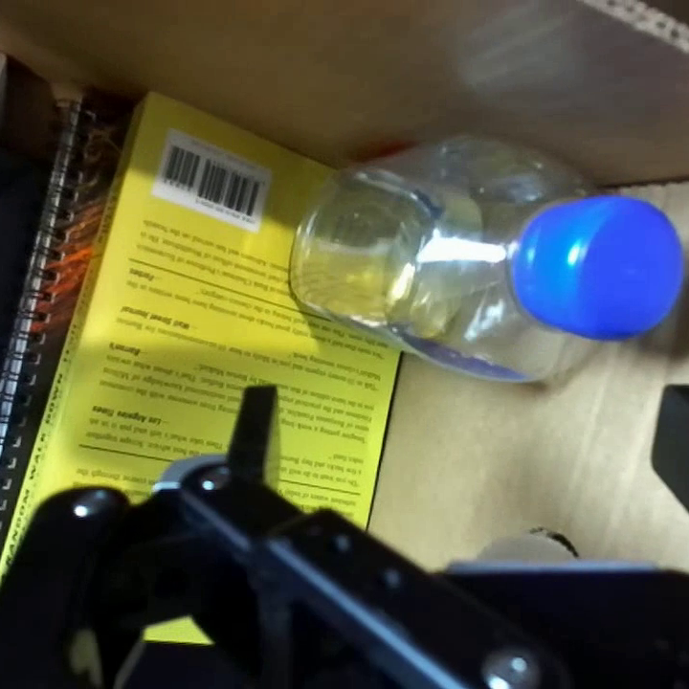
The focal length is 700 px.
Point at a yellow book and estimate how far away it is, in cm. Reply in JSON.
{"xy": [191, 328], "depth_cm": 28.8}
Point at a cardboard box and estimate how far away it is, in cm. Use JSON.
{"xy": [588, 79], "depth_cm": 14.7}
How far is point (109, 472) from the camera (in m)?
0.279
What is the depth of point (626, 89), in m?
0.148
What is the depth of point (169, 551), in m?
0.111
